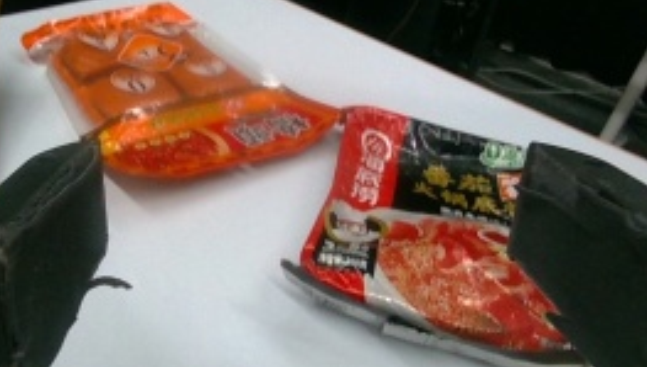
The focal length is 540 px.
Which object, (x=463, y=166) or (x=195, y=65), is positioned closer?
(x=463, y=166)

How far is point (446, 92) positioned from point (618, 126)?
136.9 centimetres

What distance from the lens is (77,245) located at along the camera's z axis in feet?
0.262

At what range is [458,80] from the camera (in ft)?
1.832

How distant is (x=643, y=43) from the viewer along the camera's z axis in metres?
1.997

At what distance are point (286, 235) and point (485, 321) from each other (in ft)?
0.413

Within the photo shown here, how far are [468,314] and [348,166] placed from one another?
130 mm

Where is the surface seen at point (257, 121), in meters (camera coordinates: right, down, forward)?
(-0.053, -0.049, 0.419)

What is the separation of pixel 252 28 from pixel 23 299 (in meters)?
0.556

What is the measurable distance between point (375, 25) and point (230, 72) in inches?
50.63

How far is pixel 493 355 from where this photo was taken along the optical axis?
270 millimetres

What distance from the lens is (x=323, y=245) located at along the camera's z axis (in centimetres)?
29.3

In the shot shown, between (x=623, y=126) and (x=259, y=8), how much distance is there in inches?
57.01

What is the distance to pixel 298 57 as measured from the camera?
1.783 feet

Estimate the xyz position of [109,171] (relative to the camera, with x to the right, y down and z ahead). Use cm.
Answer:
(-14.8, -0.8, 35.6)

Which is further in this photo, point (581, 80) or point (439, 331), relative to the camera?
point (581, 80)

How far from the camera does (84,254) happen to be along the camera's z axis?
0.083 metres

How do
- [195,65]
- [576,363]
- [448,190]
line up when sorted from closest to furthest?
[576,363]
[448,190]
[195,65]

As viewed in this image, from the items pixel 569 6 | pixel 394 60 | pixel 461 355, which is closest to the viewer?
pixel 461 355

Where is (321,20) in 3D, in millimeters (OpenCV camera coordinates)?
(-4, -194, 633)

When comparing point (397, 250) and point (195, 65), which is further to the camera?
point (195, 65)

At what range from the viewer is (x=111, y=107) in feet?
1.268

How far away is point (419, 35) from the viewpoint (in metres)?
1.721
